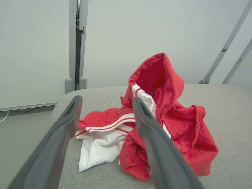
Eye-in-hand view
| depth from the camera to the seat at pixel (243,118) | 45.4 cm |
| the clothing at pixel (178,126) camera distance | 20.3 cm |
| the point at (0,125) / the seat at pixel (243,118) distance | 105.6 cm |
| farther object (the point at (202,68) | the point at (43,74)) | The point at (202,68) |
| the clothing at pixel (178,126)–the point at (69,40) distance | 57.2 cm |
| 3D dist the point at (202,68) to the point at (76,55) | 96.6 cm |
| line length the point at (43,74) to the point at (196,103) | 67.2 cm |
